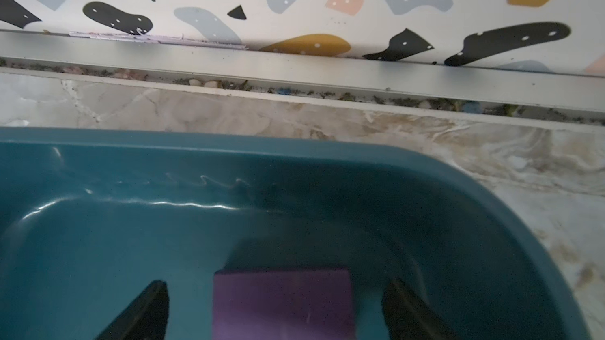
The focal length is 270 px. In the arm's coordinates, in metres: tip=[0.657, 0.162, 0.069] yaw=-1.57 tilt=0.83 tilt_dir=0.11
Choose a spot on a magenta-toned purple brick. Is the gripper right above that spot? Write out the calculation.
Magenta-toned purple brick: at (276, 309)
Going straight down, the gripper lands at: (286, 285)
Error right in the picture ≈ -0.005 m
Error up in the picture ≈ -0.009 m
Picture right, in the arm's axes = (cos(yaw), sin(yaw)) = (cos(-1.57), sin(-1.57)) = (0.001, -1.000)
Picture up, in the arm's axes = (-sin(yaw), cos(yaw)) = (1.000, 0.001)
Move = error right · picture right + error up · picture up = -0.005 · (0.001, -1.000) + (-0.009) · (1.000, 0.001) = (-0.009, 0.005) m
Target = tip + move = (0.657, 0.162) + (-0.009, 0.005) = (0.648, 0.167) m
Length of the move = √((-0.009)² + 0.005²) = 0.010 m
Lined up (within 0.02 m)? 0.010 < 0.02, so yes
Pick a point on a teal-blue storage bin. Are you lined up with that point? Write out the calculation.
Teal-blue storage bin: at (40, 220)
Going straight down, the gripper lands at: (286, 285)
Error right in the picture ≈ -0.135 m
Error up in the picture ≈ 0.026 m
Picture right, in the arm's axes = (cos(yaw), sin(yaw)) = (cos(-1.57), sin(-1.57)) = (0.001, -1.000)
Picture up, in the arm's axes = (-sin(yaw), cos(yaw)) = (1.000, 0.001)
Move = error right · picture right + error up · picture up = -0.135 · (0.001, -1.000) + 0.026 · (1.000, 0.001) = (0.026, 0.135) m
Target = tip + move = (0.657, 0.162) + (0.026, 0.135) = (0.683, 0.297) m
Length of the move = √(0.026² + 0.135²) = 0.137 m
Lined up (within 0.02 m)? 0.137 ≥ 0.02, so no
